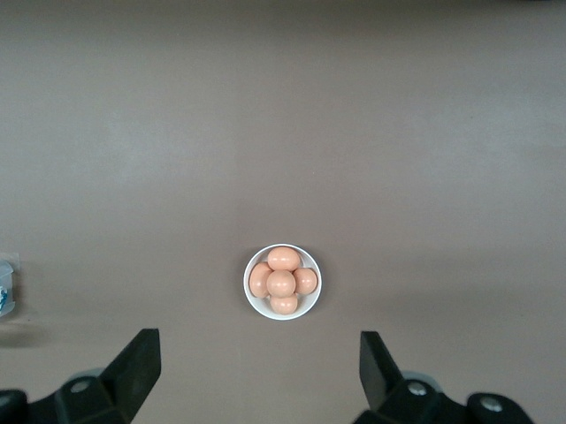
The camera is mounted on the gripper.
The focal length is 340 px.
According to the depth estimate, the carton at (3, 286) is 55.2 centimetres from the camera.
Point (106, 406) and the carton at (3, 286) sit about 61.3 centimetres from each other.
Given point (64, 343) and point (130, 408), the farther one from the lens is point (64, 343).
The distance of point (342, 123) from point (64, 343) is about 60.6 centimetres.
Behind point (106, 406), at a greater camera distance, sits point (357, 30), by 43.7 centimetres.
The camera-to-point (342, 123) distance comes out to 54.8 centimetres.
